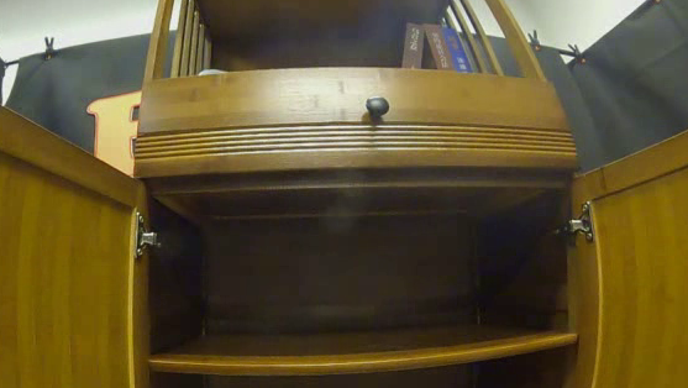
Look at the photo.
Compute the norm of the vector from the point at (142, 183) to the point at (556, 124). (in inches) Answer in JSON.

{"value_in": 22.5}

How far does the point at (142, 183) lie from the point of view of this shot, in inches? Answer in JSON.

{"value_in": 18.0}

If I'm looking through this camera, how far away is the point at (566, 278), in inches? Answer in JSON.

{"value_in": 19.0}

